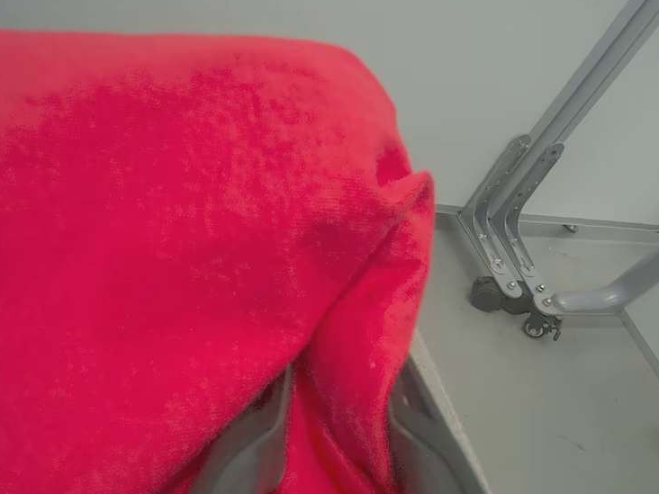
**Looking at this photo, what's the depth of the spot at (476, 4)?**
57.0 centimeters

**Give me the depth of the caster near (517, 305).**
69.3 centimeters

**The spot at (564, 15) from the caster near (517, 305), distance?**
39.2 centimeters

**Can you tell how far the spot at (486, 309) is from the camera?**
68.2 centimeters

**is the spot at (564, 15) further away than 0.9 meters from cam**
nope

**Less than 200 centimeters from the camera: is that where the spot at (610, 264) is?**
yep

